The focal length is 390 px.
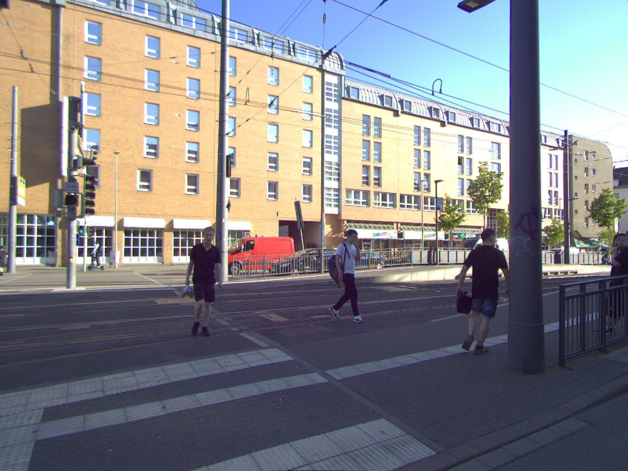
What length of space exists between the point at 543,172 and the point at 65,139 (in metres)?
63.4

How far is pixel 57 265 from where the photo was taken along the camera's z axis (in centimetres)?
2794

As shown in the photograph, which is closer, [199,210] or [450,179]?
[199,210]

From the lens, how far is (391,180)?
150ft

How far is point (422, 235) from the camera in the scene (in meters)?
47.3

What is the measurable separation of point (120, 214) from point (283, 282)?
917 inches

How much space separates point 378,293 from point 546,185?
61639 millimetres

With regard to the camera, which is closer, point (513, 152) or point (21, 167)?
point (513, 152)

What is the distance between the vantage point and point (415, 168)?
156ft

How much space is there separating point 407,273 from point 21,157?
96.0 feet

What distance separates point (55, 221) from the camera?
29.6m

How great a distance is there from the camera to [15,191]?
2507 centimetres

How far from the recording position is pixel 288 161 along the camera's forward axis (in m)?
39.3

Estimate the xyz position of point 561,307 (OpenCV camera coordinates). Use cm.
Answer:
(304, 85, 472)

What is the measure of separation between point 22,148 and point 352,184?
2951 centimetres

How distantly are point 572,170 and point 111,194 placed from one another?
67.8 meters

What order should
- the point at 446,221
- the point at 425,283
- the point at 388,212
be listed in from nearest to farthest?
the point at 425,283 → the point at 446,221 → the point at 388,212

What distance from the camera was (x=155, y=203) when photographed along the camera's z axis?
33085 mm

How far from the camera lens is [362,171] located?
46.0 meters

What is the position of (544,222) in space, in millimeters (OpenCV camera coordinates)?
(30541, -1633, 50800)

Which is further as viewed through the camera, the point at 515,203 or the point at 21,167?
the point at 21,167

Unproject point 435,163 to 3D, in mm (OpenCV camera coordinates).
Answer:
(15481, -8751, 49201)

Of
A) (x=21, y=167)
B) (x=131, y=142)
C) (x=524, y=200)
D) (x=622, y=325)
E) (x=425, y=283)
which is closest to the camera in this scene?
(x=524, y=200)
